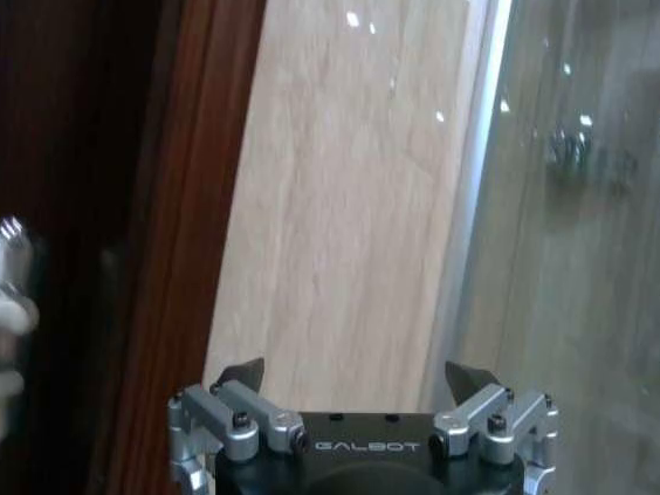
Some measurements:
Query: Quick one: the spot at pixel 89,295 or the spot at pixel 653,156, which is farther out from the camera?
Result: spot at pixel 653,156
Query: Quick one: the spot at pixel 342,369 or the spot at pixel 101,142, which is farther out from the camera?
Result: spot at pixel 342,369
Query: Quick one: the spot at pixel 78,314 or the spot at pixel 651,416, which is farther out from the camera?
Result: spot at pixel 651,416
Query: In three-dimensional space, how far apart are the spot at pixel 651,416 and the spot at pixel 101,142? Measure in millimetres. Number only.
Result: 700
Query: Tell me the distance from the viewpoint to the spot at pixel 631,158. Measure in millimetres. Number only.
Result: 565
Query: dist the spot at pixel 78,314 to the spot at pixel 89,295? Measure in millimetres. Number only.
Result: 15
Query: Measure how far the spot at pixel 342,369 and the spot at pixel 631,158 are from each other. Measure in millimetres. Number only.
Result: 494
